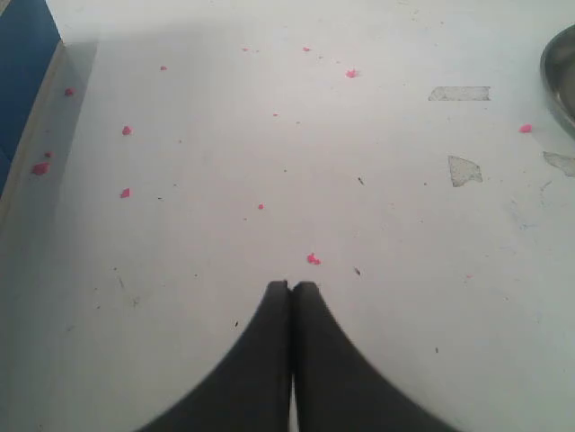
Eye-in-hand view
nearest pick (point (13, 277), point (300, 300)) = Point (300, 300).
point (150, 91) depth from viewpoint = 41.6 cm.
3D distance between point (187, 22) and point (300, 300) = 47.8 cm.
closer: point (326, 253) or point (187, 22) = Point (326, 253).
